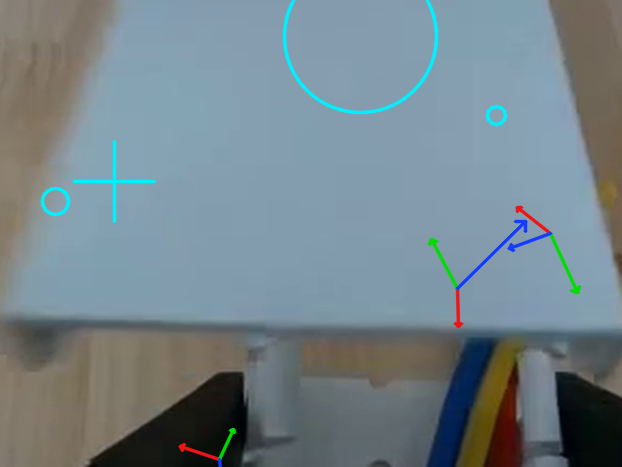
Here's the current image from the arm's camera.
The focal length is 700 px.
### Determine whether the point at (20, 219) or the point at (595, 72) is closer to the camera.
the point at (20, 219)

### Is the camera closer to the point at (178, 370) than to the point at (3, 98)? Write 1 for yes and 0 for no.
1

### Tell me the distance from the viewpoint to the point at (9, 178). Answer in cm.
16 cm

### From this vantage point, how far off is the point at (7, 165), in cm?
16 cm

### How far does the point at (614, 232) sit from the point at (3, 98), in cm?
14 cm

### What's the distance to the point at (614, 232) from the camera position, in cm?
15 cm

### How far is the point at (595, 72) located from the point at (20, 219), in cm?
14 cm

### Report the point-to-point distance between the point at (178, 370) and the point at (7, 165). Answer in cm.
6 cm

